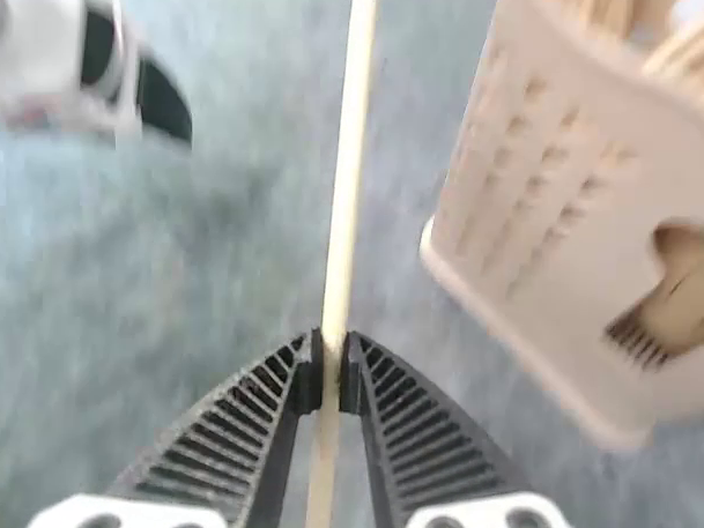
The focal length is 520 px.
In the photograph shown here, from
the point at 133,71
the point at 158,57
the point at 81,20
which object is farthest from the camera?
the point at 158,57

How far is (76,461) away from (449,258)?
192mm

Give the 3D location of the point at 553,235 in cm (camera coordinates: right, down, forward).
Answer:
(7.5, -1.1, 19.2)

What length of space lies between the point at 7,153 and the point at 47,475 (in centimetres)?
17.9

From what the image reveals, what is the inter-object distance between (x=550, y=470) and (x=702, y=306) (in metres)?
0.11

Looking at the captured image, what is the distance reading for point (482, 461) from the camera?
87 mm

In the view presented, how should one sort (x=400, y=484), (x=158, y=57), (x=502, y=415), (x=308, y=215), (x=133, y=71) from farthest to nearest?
(x=158, y=57) > (x=308, y=215) > (x=502, y=415) > (x=133, y=71) > (x=400, y=484)

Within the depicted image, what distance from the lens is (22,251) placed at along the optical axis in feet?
0.89

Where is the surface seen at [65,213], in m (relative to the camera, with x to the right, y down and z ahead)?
(-0.151, -0.027, 0.281)

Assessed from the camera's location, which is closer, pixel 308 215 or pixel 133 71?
pixel 133 71

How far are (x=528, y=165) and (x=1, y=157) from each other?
0.28 meters

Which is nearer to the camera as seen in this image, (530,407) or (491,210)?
(491,210)

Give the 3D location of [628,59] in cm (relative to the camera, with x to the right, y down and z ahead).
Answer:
(7.2, -5.3, 13.3)

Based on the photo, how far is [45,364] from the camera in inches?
9.65

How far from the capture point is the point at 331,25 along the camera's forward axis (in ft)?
1.16

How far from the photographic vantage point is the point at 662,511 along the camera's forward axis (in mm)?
229

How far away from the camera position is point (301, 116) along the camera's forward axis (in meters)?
0.32

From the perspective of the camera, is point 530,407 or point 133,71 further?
point 530,407

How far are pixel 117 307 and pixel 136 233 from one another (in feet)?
0.14

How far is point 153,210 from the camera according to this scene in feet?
0.93

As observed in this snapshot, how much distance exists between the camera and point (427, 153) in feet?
1.02

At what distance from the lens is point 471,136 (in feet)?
0.66

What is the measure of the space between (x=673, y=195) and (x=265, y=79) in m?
0.26
